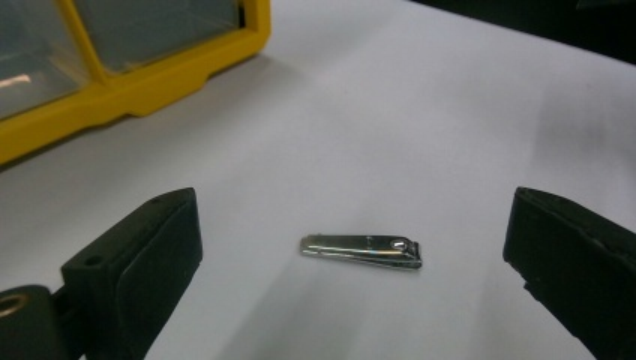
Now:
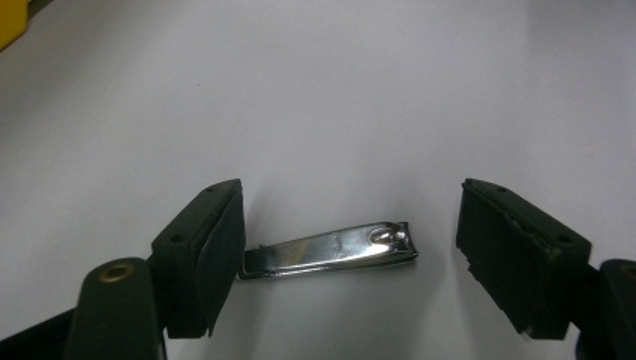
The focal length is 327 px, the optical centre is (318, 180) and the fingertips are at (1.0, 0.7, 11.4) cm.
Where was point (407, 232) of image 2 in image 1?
[416, 248]
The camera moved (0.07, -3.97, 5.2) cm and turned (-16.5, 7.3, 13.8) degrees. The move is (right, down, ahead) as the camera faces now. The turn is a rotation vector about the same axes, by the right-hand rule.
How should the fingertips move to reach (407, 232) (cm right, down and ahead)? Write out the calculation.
Same point in image 1: (416, 248)
Lens distortion: small
With the camera's turn undone = (416, 248) rotated by (16.5, -7.3, -13.8) degrees = (373, 134)
Parallax in y = 134 - 232 = -98 px
Pixels from centre = 134 - 180 = -46 px
Depth = (focal length · move down - pixels from centre · move ahead) / parallax = (327 · (-3.97) - (-46) · 5.2) / (-98) = (-1298.19 - (-239.2)) / (-98) = -1058.99 / (-98) = 10.8 cm
Right of the camera = (x - centre x) · depth / focal length = (407 - 318) · 10.8 / 327 = 2.9 cm
Down from the camera = (y - centre y) · depth / focal length = (232 - 180) · 10.8 / 327 = 1.7 cm
Offset = (right, down, depth) - fingertips = (2.9, 1.7, 10.8) - (1.0, 0.7, 11.4) = (1.9, 1.0, -0.6) cm
Between the fingers? yes
